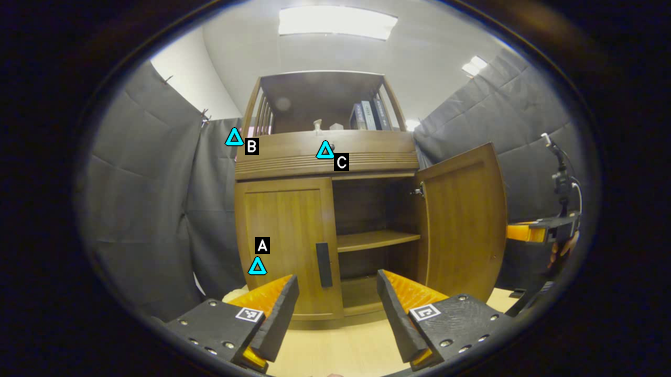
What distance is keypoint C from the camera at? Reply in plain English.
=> Close to 50.8 centimetres.
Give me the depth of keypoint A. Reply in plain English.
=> 42.0 centimetres or so.
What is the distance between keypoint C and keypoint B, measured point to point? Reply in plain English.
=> Looks like 113.3 centimetres.
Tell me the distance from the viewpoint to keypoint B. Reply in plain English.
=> 118.0 centimetres or so.
